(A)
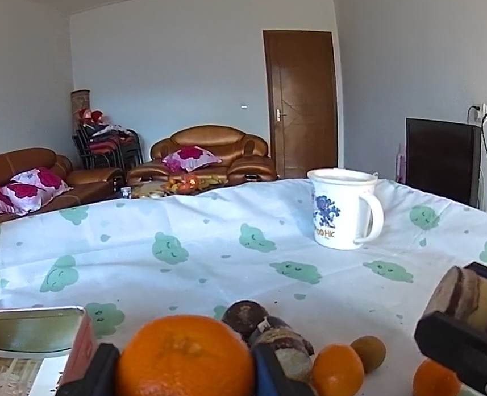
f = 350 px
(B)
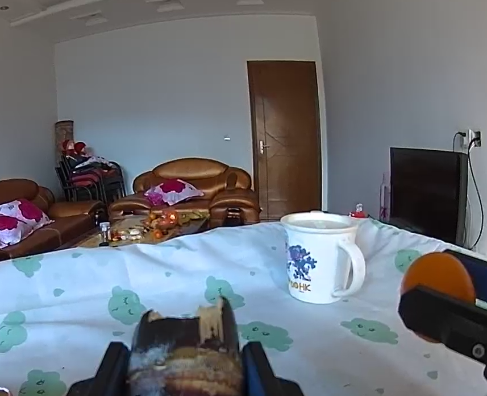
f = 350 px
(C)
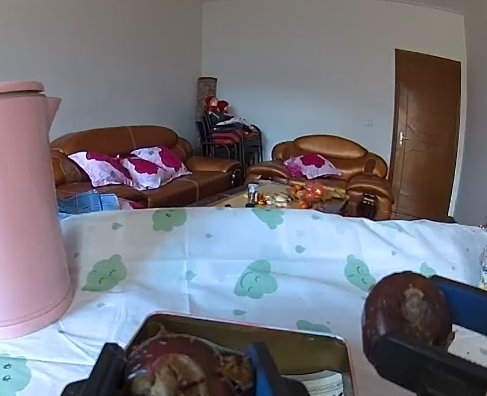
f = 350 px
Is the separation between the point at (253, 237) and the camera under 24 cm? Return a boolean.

false

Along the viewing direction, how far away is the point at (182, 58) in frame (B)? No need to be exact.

~425 cm

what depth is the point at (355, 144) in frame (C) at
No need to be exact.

~386 cm

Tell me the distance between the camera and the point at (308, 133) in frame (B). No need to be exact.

~441 cm

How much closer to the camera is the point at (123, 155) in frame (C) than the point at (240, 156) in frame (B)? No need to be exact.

150 cm

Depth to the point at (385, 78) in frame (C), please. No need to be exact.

~395 cm

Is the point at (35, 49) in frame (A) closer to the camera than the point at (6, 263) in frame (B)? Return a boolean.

false

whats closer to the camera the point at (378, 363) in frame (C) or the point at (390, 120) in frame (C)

the point at (378, 363) in frame (C)

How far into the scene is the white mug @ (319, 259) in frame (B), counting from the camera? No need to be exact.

~39 cm

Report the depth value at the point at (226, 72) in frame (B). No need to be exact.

~429 cm

